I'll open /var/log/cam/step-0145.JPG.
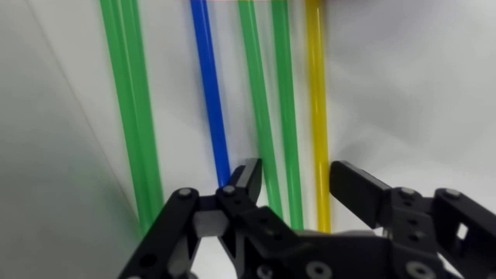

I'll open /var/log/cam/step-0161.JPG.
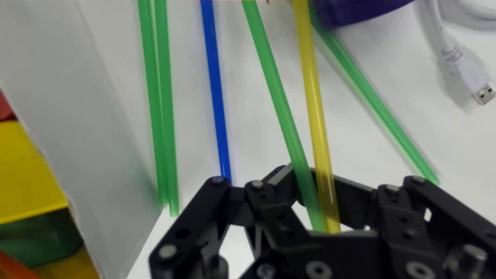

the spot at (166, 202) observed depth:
22.9 cm.
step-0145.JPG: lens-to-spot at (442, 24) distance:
13.6 cm.
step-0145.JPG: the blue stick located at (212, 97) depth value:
14.9 cm.
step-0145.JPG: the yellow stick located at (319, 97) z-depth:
14.8 cm.
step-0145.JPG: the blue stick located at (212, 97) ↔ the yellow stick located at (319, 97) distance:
5.9 cm.
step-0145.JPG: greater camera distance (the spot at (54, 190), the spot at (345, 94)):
The spot at (345, 94).
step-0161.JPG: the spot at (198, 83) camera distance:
19.9 cm.
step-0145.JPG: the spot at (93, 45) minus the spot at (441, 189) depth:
2.9 cm.
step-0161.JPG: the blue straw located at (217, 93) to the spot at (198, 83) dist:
1.6 cm.
